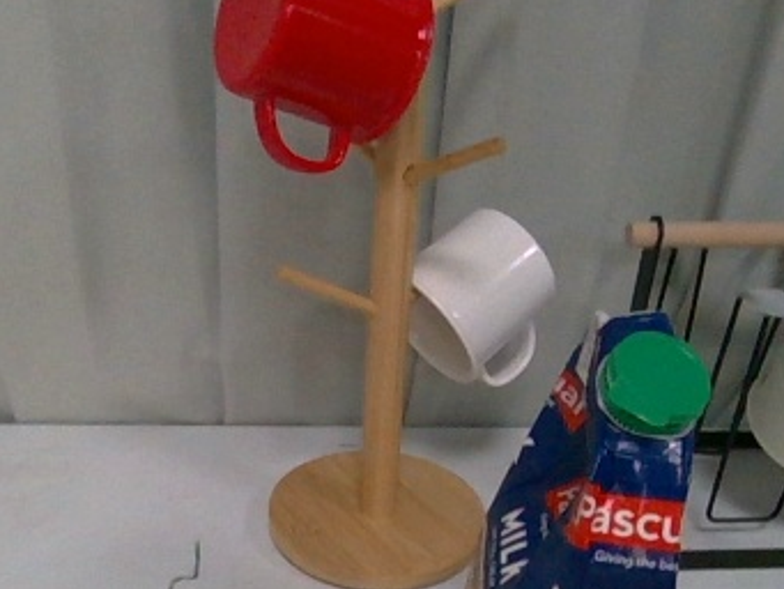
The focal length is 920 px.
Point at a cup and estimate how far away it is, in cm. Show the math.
Position in the image: (323, 33)
Endpoints: (217, 25), (418, 91)
Size in pixels = sqrt((418 - 217)^2 + (91 - 25)^2) = 212 px
Physical size ≈ 9.0 cm
Depth = focal length * physical size / size in pixels = 920 * 9.0 / 212 = 39.1 cm
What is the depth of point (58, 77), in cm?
48.6
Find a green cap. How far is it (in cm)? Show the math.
Position in the image: (654, 378)
Endpoints: (601, 383), (709, 383)
Size in pixels = 709 - 601 = 108 px
Physical size ≈ 3.2 cm
Depth = focal length * physical size / size in pixels = 920 * 3.2 / 108 = 27.3 cm
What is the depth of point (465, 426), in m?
0.643
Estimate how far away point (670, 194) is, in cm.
54.0
